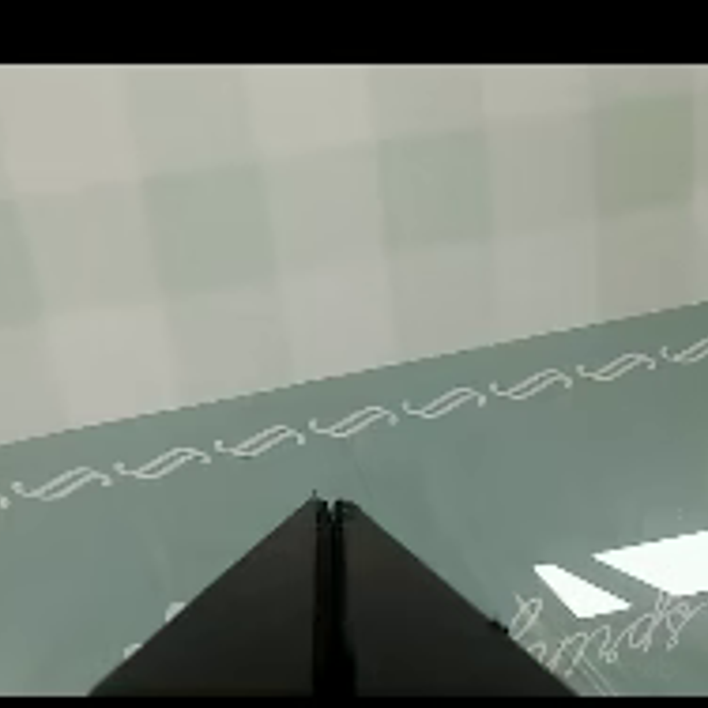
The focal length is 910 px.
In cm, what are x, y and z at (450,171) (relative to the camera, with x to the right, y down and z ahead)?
(3.3, -6.2, 31.3)

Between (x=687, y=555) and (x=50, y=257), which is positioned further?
(x=687, y=555)

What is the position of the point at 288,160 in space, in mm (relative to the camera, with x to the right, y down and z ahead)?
(-22, -63, 299)

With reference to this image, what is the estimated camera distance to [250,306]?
308 mm

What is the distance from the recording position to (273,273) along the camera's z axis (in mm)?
307

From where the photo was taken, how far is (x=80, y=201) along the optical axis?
0.287 meters

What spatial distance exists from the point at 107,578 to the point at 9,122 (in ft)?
0.517

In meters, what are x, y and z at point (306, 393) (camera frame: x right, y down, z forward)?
(-0.017, 0.014, 0.321)

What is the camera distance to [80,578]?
31.8 centimetres

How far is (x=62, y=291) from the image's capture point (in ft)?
0.961

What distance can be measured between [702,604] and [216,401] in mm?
228

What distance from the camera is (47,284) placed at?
0.291 m

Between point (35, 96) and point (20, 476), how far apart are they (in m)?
0.124

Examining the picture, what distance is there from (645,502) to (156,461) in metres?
0.195

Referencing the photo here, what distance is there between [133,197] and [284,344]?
0.229 feet

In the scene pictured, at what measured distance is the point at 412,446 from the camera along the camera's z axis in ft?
1.100

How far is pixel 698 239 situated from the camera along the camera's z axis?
34.1 centimetres

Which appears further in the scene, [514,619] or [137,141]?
[514,619]

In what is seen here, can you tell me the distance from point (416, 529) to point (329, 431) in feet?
0.177

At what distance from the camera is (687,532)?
0.373 metres
